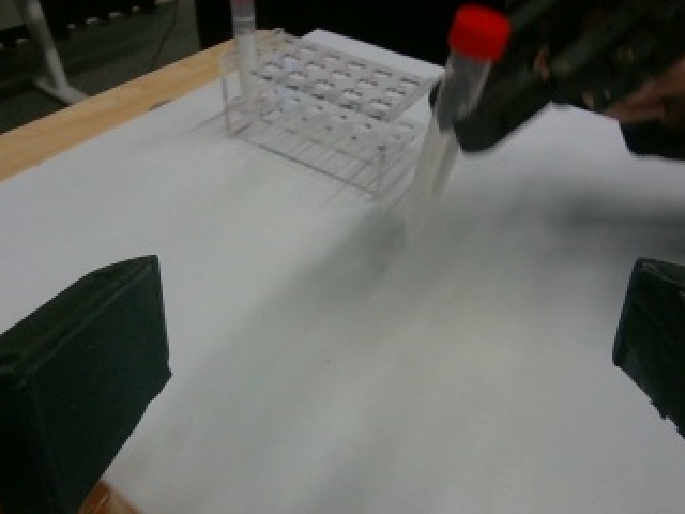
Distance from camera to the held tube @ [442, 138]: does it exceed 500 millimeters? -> no
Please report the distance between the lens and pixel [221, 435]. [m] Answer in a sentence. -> The distance from the camera to pixel [221, 435] is 0.226 meters.
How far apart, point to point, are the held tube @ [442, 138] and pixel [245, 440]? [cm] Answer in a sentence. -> The estimated distance from pixel [245, 440] to the held tube @ [442, 138] is 17.0 centimeters.
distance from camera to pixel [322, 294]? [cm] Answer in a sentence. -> The camera sees pixel [322, 294] at a depth of 29.4 centimeters.
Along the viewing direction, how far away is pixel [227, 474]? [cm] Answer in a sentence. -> Pixel [227, 474] sits 21.3 centimeters from the camera.
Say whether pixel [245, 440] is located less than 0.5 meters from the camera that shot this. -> yes
